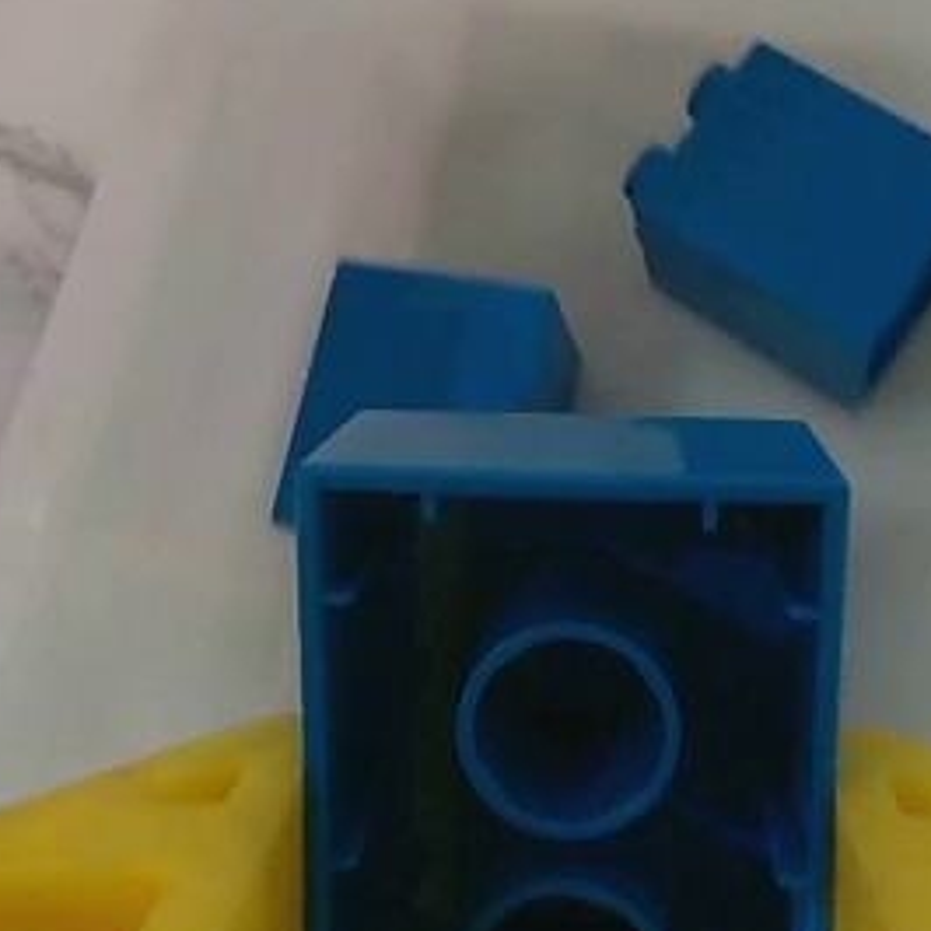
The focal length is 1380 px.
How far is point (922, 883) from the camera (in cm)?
6.9
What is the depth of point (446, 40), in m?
0.242
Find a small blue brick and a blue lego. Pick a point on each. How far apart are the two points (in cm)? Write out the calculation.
Small blue brick: at (407, 341), depth ~ 18.9 cm
Blue lego: at (572, 621), depth ~ 8.1 cm
Gap across the image ~ 2.4 cm
Depth gap = 18.9 - 8.1 = 10.8 cm
Distance = sqrt(gap across the image**2 + depth gap**2) = sqrt(2.4**2 + 10.8**2) = 11.1 cm
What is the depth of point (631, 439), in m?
0.089
